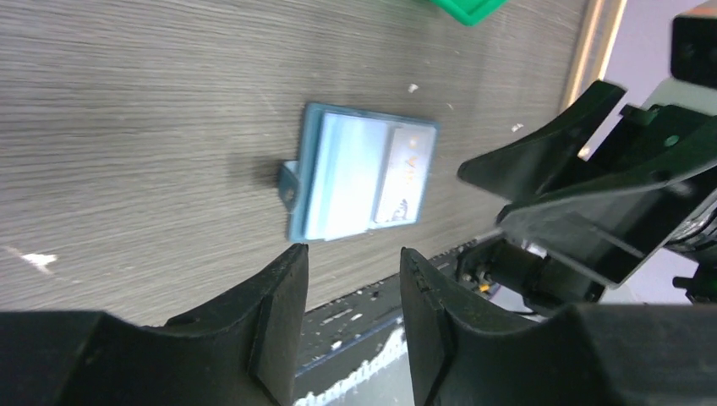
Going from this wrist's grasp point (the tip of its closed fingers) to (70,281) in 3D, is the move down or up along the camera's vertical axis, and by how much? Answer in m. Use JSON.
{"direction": "down", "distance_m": 0.021}

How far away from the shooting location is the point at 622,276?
194mm

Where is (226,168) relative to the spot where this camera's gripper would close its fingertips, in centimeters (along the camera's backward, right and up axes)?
(-7.5, -7.9, 4.0)

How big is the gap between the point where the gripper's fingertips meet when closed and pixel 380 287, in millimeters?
243

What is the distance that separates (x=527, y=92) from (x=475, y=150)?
0.123 m

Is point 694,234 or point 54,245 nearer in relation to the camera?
point 54,245

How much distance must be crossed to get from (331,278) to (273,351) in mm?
240

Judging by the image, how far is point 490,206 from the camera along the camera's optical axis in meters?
0.505

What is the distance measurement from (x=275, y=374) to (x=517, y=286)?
48.5cm

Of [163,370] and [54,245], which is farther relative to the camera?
[54,245]

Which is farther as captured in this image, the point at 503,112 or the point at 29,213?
the point at 503,112

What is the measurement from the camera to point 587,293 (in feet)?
1.435

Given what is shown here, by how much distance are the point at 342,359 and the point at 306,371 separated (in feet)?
0.157

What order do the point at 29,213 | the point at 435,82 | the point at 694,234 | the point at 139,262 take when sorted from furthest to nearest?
the point at 435,82, the point at 694,234, the point at 139,262, the point at 29,213

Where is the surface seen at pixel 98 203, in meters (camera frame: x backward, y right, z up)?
(-0.184, -0.132, 0.001)

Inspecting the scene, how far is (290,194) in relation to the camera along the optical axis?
24.8cm

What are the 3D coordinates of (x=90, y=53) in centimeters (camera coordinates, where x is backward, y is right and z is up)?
(-16.3, -12.1, 6.8)

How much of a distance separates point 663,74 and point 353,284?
2.066ft

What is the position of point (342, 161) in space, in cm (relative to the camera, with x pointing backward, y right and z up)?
(-27.4, -1.2, 3.3)

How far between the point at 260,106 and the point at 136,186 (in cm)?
8.4

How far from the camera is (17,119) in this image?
153 millimetres

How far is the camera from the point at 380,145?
0.296m

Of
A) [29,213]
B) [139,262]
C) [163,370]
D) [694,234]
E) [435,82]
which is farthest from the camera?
[435,82]

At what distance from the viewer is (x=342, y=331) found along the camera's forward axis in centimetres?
36.4

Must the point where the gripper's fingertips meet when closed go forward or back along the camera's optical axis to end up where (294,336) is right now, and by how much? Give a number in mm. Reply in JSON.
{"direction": "back", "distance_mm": 35}

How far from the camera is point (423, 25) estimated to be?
0.301 m

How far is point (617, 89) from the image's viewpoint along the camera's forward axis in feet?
0.768
